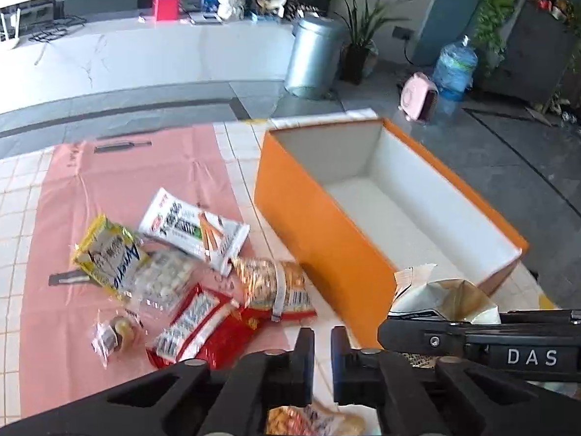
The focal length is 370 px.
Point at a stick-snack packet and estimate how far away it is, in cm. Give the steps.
Position in the image: (193, 230)
Edge pixels: (183, 251), (203, 210)
Size in the image = sqrt((203 - 183)^2 + (251 - 210)^2) = 46 px
Actual size: about 5.3 cm
Distance = focal length * actual size / size in the image = 370 * 5.3 / 46 = 42.6 cm
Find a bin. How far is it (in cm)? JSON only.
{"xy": [313, 55], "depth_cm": 155.9}
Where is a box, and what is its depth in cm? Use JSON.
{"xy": [326, 234], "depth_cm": 37.9}
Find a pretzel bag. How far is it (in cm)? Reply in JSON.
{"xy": [276, 284], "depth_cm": 35.3}
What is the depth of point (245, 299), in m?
0.355
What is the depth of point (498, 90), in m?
2.495
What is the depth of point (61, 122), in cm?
115.3
